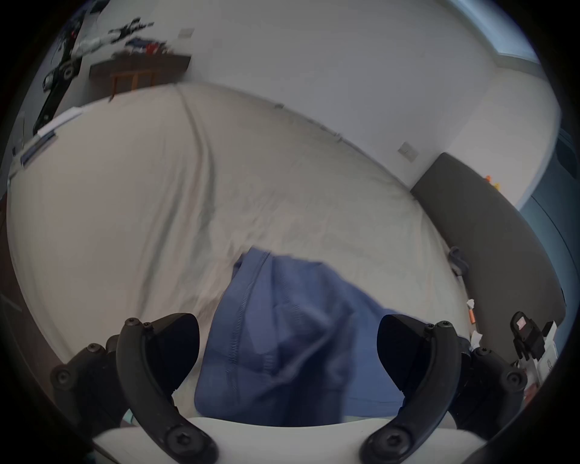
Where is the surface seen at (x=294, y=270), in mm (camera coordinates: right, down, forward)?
(4, 45, 199)

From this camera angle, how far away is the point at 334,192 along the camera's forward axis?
40.0 cm

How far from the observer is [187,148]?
10.40 inches

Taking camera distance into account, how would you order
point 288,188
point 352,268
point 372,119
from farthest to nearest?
1. point 372,119
2. point 288,188
3. point 352,268

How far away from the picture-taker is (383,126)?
1014mm

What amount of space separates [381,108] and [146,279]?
1.486 metres

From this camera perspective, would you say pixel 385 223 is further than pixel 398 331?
Yes

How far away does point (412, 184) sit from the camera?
1.252 meters

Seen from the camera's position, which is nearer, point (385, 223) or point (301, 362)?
point (301, 362)

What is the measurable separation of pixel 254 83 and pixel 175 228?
1.375m

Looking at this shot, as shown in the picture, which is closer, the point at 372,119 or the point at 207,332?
the point at 207,332

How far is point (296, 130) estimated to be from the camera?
2.204 feet

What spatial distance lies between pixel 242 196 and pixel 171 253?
133mm

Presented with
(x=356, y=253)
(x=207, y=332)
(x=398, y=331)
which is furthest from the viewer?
(x=356, y=253)

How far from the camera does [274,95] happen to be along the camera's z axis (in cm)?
101.0

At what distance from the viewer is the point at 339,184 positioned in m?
0.451

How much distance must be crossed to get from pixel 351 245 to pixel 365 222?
0.395 ft

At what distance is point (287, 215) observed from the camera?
26.5 centimetres

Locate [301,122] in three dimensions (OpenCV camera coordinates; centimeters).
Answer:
(6.2, -63.1, 85.2)

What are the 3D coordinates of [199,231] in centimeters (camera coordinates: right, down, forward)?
(-10.4, -0.1, 18.0)

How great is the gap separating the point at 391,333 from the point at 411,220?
0.723m

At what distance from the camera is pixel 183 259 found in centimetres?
15.2

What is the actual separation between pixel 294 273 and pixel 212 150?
27.8cm
